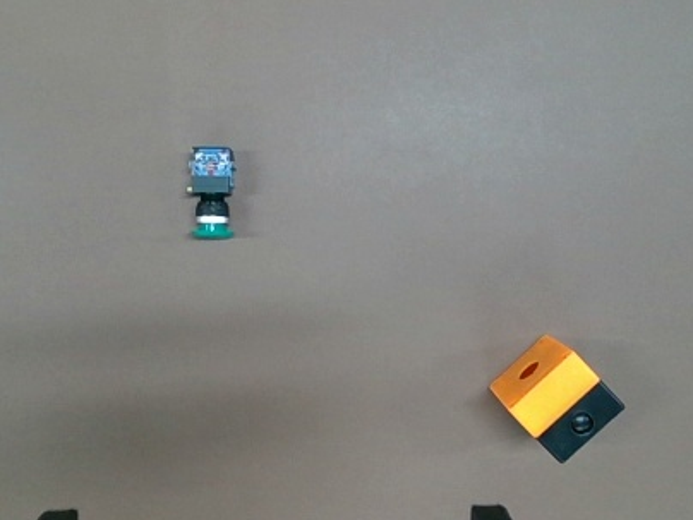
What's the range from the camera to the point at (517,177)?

598 millimetres

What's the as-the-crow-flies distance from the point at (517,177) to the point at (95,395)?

436 millimetres

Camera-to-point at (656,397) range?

619 millimetres

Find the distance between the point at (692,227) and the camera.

604 millimetres

